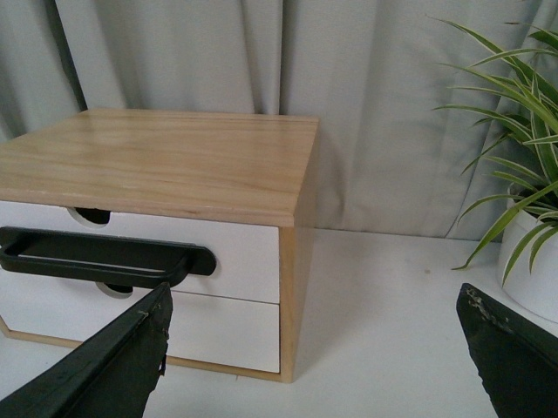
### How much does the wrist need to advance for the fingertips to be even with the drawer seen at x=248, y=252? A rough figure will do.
6 in.

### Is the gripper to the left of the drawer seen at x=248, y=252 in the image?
Nope.

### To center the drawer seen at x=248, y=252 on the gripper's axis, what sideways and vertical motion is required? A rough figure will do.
1 in left; 4 in down.

